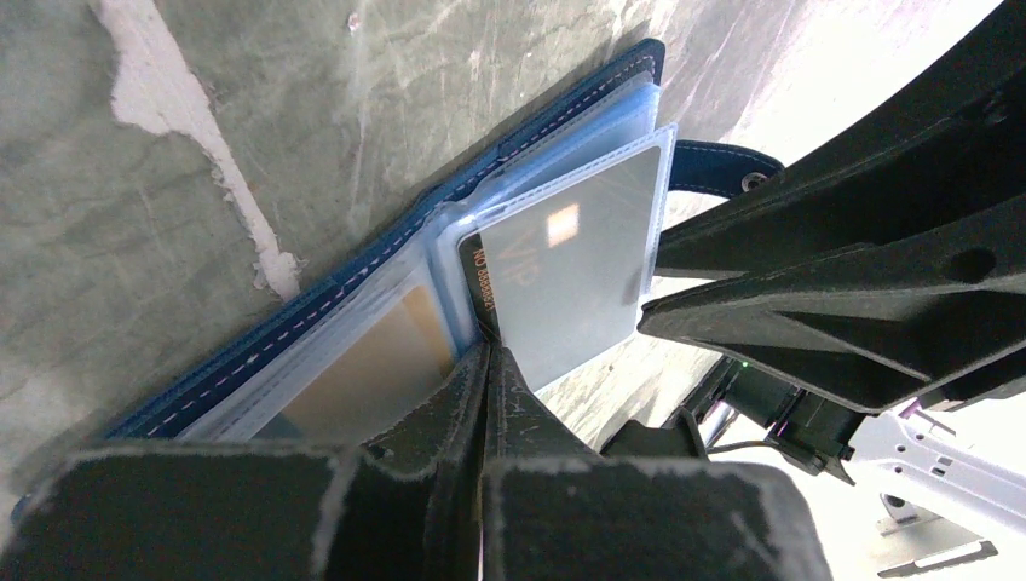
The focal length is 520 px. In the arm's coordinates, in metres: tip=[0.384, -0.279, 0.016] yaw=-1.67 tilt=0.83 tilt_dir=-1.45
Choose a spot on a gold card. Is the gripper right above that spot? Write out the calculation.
Gold card: pixel (364, 378)
Where the gripper would land: (476, 344)
Error right in the image ≈ -0.039 m
Error up in the image ≈ 0.026 m, ignoring height (the point only appears below the landing spot because of the viewpoint)
Image right, in the arm's axes = (cos(yaw), sin(yaw)) = (cos(-1.67), sin(-1.67)) = (-0.099, -0.995)
Image up, in the arm's axes = (-sin(yaw), cos(yaw)) = (0.995, -0.099)
Move = error right × image right + error up × image up = -0.039 × (-0.099, -0.995) + 0.026 × (0.995, -0.099) = (0.030, 0.036) m
New position = tip + move = (0.384, -0.279) + (0.030, 0.036) = (0.414, -0.243) m
Distance to move = √(0.030² + 0.036²) = 0.047 m
Lined up (within 0.02 m)? 0.047 ≥ 0.02, so no
